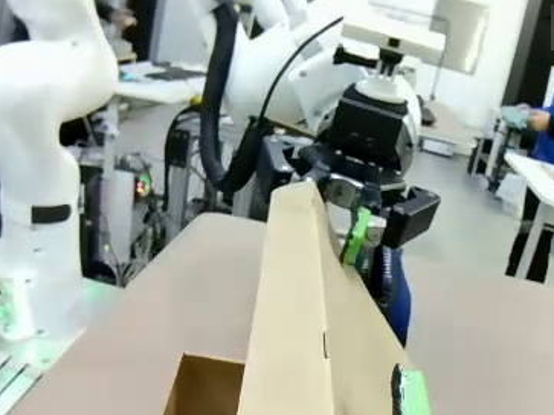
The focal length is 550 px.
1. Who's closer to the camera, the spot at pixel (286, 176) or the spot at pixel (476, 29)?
the spot at pixel (286, 176)
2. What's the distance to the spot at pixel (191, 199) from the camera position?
254.6 cm
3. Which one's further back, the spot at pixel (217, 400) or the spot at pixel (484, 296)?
the spot at pixel (484, 296)
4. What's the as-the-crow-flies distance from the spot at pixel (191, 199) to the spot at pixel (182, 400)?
218.1 cm
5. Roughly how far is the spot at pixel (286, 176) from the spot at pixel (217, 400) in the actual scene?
17.5 cm
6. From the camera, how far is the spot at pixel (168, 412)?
36.8 cm
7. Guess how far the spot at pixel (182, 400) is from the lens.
39.7 cm
